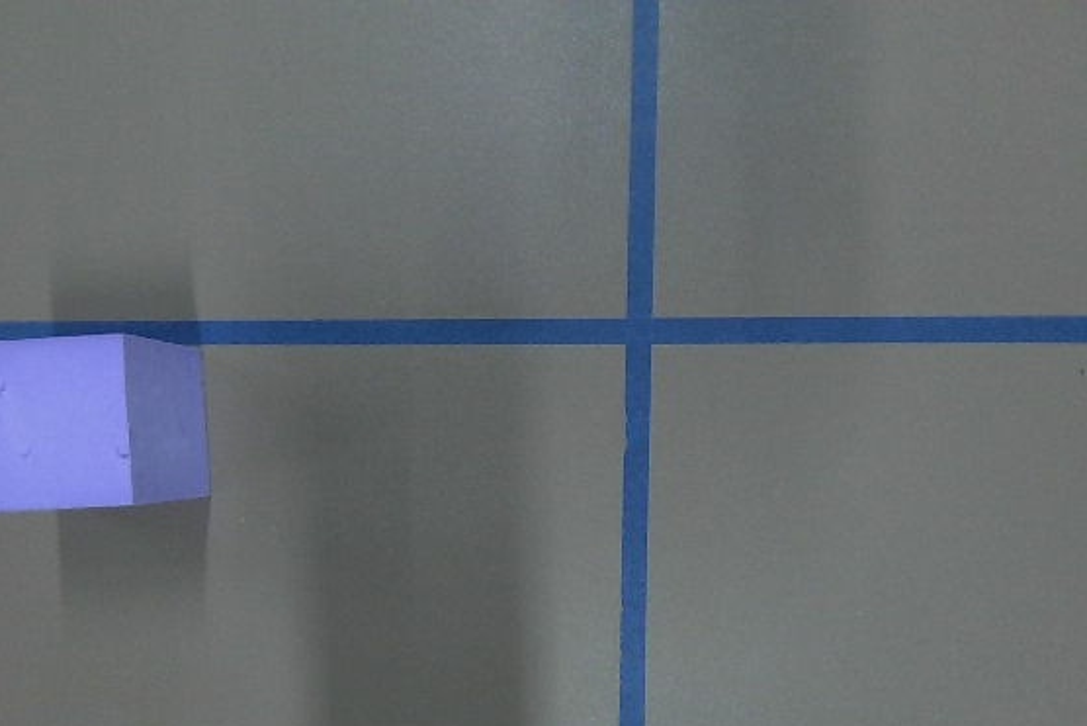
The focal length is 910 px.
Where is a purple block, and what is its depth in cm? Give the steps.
Pixel: (83, 419)
Opposite edges: (81, 335), (90, 507)
Size in pixels = √((90 - 81)² + (507 - 335)²) = 172 px
True size ≈ 6.0 cm
Depth = focal length · true size / size in pixels = 910 · 6.0 / 172 = 31.7 cm
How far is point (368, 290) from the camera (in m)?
0.363
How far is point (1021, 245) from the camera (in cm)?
33.7
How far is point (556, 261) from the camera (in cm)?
35.5
